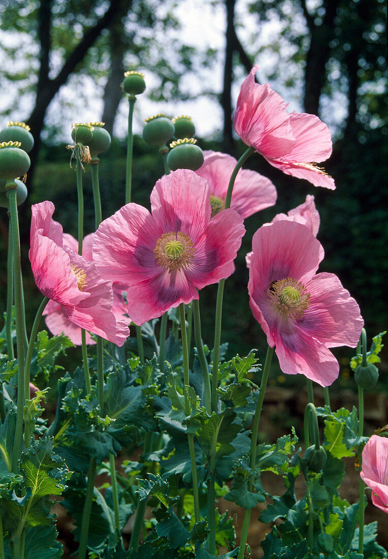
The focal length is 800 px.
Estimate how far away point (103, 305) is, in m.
0.51
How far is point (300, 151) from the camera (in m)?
0.55
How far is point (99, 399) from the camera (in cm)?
54.1
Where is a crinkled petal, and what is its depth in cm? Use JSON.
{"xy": [263, 118], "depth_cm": 53.0}
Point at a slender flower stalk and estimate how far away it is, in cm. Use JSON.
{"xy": [19, 322], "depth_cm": 47.5}
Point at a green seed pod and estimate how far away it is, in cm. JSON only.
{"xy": [185, 155], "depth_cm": 53.2}
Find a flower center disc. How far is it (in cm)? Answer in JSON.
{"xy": [289, 298], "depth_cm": 53.0}
